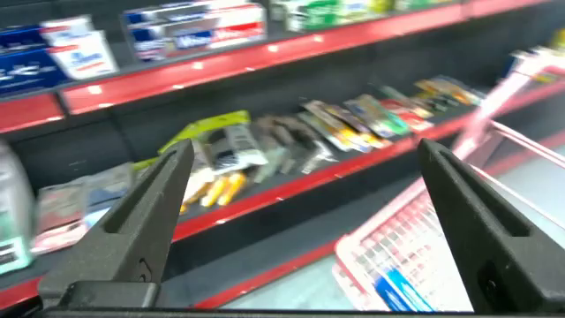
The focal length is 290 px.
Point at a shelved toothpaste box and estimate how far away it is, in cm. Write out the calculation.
Location: (232, 26)
Opposite edges: (132, 45), (264, 19)
Size in the image = sqrt((264 - 132)^2 + (45 - 19)^2) = 135 px
Actual size ≈ 23.1 cm
Distance from the camera = focal length * actual size / size in the image = 290 * 23.1 / 135 = 49.6 cm
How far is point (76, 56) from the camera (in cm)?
45.0
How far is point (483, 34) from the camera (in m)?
1.173
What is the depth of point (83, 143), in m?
0.849
